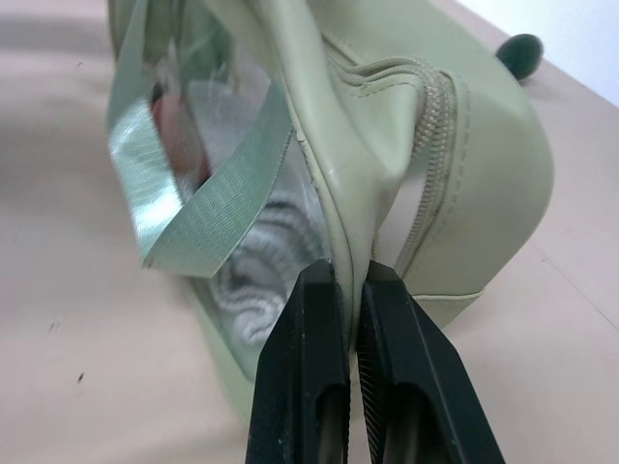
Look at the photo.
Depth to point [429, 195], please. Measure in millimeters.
93 millimeters

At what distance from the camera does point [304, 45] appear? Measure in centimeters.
9.1 centimeters

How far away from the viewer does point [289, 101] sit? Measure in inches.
3.5 inches

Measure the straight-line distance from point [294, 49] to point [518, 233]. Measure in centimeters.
8.2 centimeters

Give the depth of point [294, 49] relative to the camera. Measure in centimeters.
9.1 centimeters

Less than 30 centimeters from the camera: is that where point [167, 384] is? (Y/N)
Y

